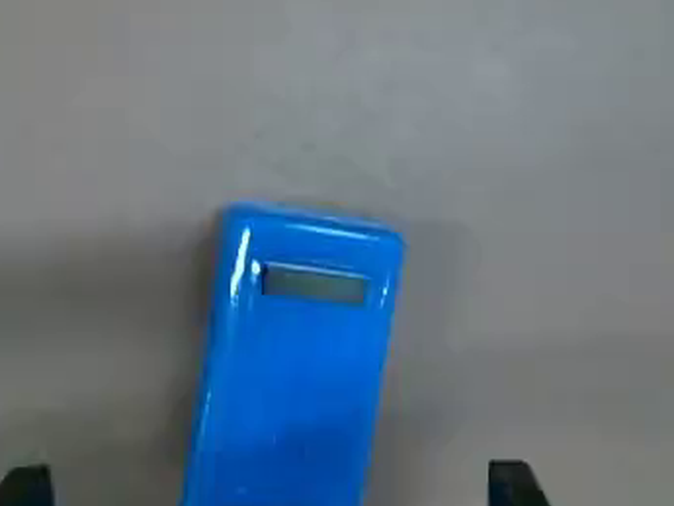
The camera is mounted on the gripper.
1. Which direction, up or down in its own view, must the hand go to point right at the bright blue rectangular eraser at <305, 284>?
up
2. side-to-side offset of the bright blue rectangular eraser at <305, 284> from fingertips
In inches, please.
right: 0.2
3. From the tips of the fingers, how far forward along the approach axis is the bright blue rectangular eraser at <305, 284>? In inches, please.
2.4
